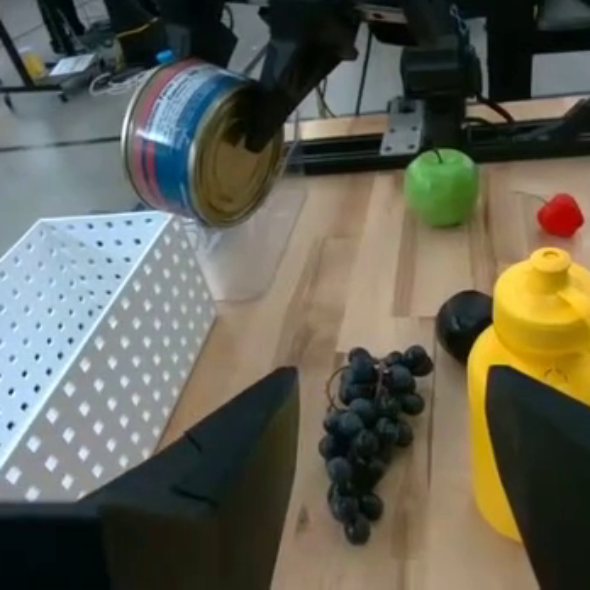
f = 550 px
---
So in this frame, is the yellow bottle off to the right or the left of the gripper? Right.
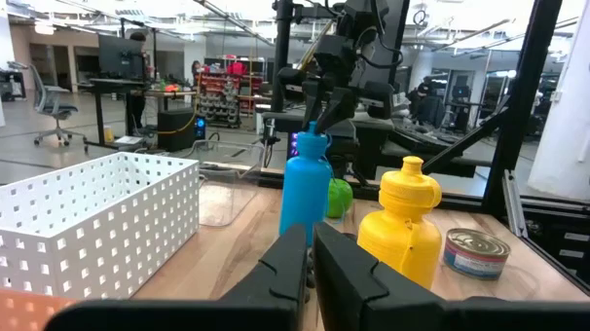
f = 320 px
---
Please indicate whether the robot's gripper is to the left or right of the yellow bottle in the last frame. Left.
